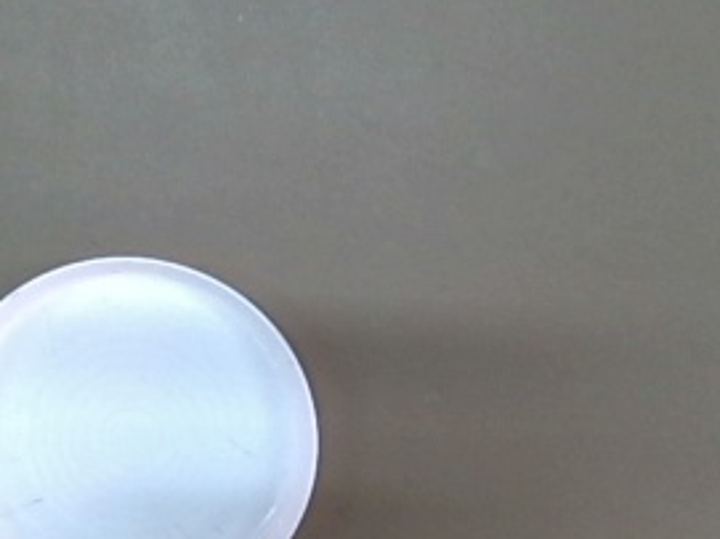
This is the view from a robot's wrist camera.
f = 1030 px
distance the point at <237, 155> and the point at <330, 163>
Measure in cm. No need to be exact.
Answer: 4
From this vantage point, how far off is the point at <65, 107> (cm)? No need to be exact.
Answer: 48
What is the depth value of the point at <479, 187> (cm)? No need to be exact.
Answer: 51
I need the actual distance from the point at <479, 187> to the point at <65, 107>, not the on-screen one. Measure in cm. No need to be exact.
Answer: 20
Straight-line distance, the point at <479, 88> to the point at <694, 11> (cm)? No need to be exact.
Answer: 11
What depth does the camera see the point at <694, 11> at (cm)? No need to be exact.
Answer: 52
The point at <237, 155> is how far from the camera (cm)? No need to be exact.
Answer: 50
